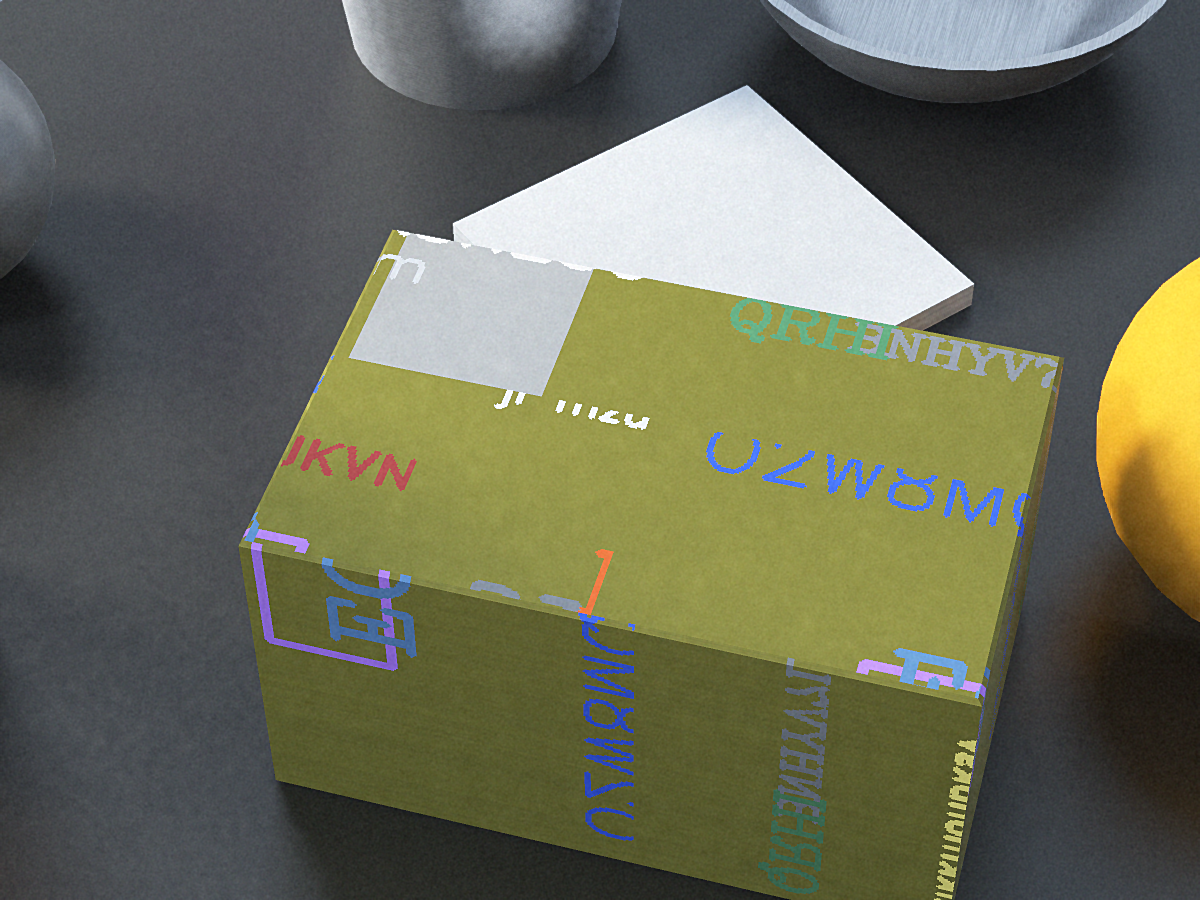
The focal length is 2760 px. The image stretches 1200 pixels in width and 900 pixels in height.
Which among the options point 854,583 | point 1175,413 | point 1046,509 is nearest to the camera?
point 854,583

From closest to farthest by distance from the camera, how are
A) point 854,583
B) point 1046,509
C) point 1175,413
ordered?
point 854,583, point 1175,413, point 1046,509

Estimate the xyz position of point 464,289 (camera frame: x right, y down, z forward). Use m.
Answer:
(-0.024, -0.028, 0.486)

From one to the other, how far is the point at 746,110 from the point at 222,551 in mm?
161

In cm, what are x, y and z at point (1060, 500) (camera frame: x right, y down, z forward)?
(9.0, 1.0, 53.9)

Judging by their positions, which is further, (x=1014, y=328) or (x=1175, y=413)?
(x=1014, y=328)

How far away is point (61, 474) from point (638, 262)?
0.415ft

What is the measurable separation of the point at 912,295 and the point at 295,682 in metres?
0.169

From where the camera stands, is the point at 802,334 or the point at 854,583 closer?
the point at 854,583

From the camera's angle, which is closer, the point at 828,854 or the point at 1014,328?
the point at 828,854

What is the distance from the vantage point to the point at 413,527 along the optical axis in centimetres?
44.8

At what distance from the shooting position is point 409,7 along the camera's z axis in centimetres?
59.7

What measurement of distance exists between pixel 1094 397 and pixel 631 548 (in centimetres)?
15.0

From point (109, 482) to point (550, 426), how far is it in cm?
12.0

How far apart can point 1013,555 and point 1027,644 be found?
7.5cm

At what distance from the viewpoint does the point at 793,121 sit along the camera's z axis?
0.616 metres

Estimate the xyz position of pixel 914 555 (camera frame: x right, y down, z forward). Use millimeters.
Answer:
(51, 17, 444)

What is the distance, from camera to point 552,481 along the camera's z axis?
45.5 centimetres

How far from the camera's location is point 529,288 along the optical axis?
486 millimetres

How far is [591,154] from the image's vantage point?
60.9 cm

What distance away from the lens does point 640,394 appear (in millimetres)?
468

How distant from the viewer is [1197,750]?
49.9 centimetres

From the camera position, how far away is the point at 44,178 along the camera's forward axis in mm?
560
